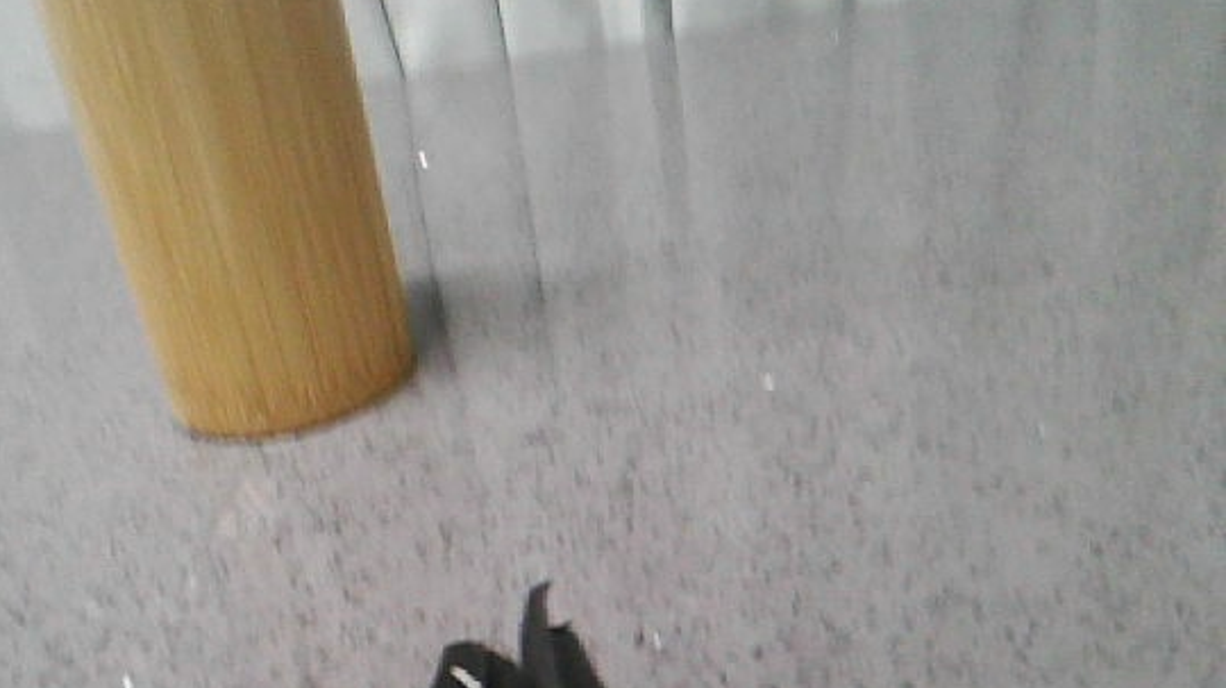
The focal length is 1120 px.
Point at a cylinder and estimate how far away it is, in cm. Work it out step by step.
Pixel: (234, 175)
Edge pixels: (107, 210), (371, 152)
Apparent size = sqrt((371 - 107)^2 + (210 - 152)^2) = 270 px
Actual size: about 7.5 cm
Distance = focal length * actual size / apparent size = 1120 * 7.5 / 270 = 31.1 cm
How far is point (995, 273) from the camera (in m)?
0.35
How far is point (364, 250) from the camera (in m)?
0.33
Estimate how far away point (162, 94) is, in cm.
28.5
